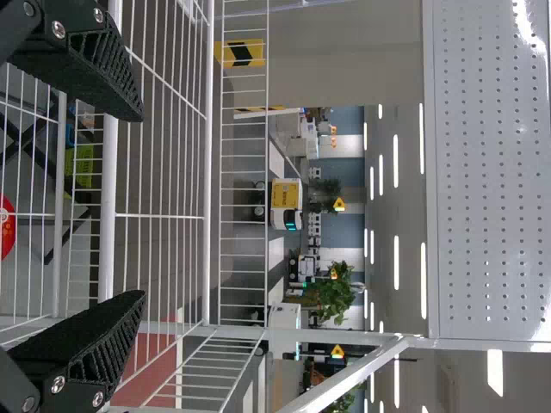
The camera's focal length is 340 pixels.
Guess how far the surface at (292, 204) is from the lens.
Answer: 484.8cm.
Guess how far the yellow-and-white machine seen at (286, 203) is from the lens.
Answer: 487.0cm.
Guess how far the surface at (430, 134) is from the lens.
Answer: 51.0cm.
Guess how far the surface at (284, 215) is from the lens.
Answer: 484.8cm.
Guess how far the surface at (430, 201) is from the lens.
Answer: 50.5cm.
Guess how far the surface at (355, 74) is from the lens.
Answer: 182.7cm.
